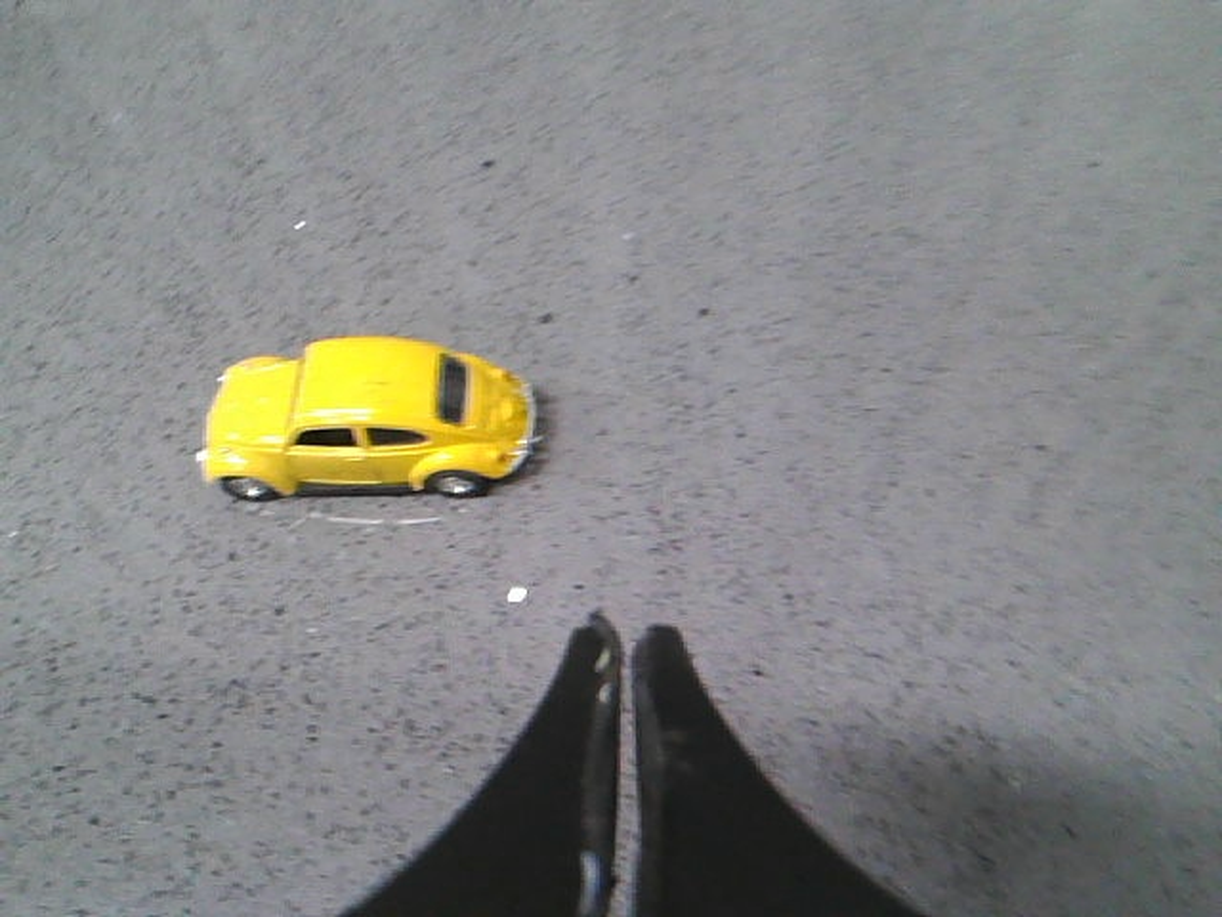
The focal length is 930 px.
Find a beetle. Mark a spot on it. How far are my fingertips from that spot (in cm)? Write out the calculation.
Where the fingertips would meet: pixel (623, 691), depth ~ 11.7 cm
Beetle: pixel (367, 421), depth ~ 29.2 cm
Ahead = object depth - fingertip depth = 29.2 - 11.7 = 17.5 cm
Right of the fingertips ~ -7.9 cm
Down from the fingertips ~ -3.7 cm
Straight-line distance = sqrt(ahead**2 + right**2 + down**2) = sqrt(17.5**2 + (-7.9)**2 + (-3.7)**2) = 19.6 cm
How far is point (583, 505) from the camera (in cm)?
31.1
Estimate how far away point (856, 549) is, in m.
0.296
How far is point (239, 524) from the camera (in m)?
0.313
